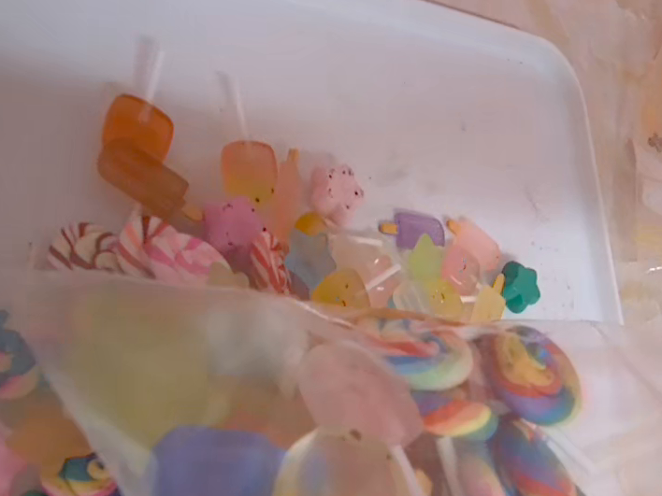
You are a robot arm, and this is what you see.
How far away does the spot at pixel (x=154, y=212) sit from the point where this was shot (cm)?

The camera is 22.1 cm from the spot at pixel (x=154, y=212).

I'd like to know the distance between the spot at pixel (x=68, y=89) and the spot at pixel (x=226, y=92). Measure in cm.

Looks like 5.5 cm.

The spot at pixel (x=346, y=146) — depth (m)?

It's roughly 0.279 m from the lens.

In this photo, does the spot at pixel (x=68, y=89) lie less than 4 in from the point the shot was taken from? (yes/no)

no

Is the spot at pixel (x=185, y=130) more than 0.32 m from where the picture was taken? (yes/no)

no

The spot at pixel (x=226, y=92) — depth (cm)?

The spot at pixel (x=226, y=92) sits about 25.4 cm away.

